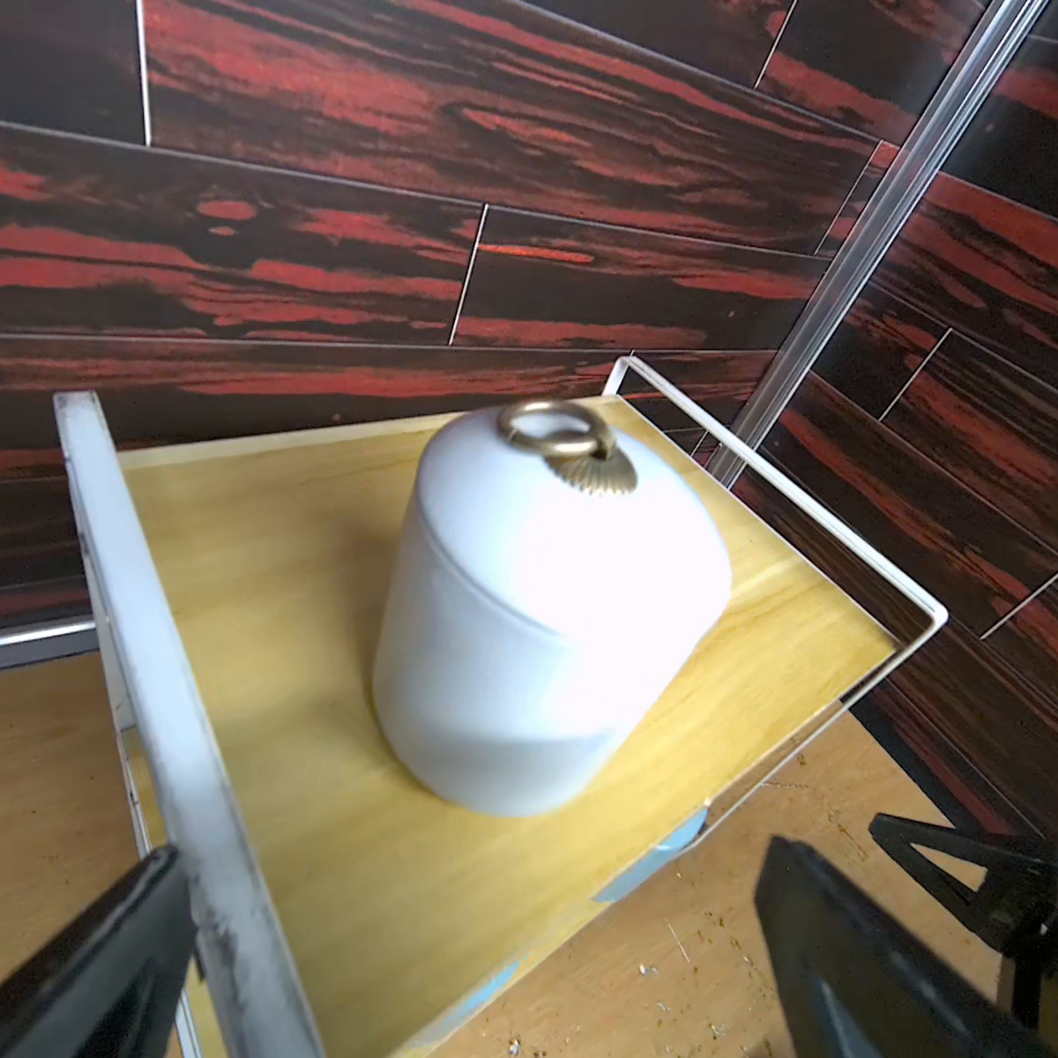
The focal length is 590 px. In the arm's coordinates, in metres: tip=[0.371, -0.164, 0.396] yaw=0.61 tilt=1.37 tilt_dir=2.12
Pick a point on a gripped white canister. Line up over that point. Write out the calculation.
Gripped white canister: at (562, 563)
Going straight down, the gripper lands at: (400, 989)
Offset right in the image: about 0.010 m
Offset up in the image: about 0.041 m
Image right, in the arm's axes = (cos(yaw), sin(yaw)) = (cos(0.61), sin(0.61)) = (0.820, 0.573)
Image up, in the arm's axes = (-sin(yaw), cos(yaw)) = (-0.573, 0.820)
Move = offset right * image right + offset up * image up = 0.010 * (0.820, 0.573) + 0.041 * (-0.573, 0.820) = (-0.015, 0.039) m
New position = tip + move = (0.371, -0.164) + (-0.015, 0.039) = (0.356, -0.125) m
Distance to move = sqrt((-0.015)^2 + 0.039^2) = 0.042 m
Lined up already (within 0.02 m)? 0.042 >= 0.02, so no
